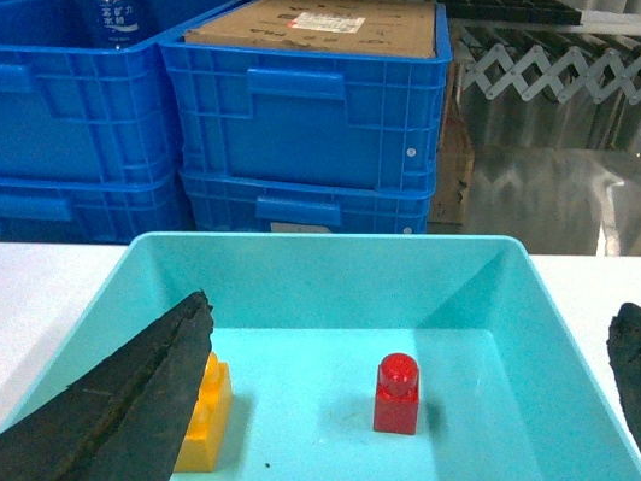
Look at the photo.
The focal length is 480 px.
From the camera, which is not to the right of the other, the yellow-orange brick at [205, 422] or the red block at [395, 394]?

the yellow-orange brick

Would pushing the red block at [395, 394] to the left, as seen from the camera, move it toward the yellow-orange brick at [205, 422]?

yes

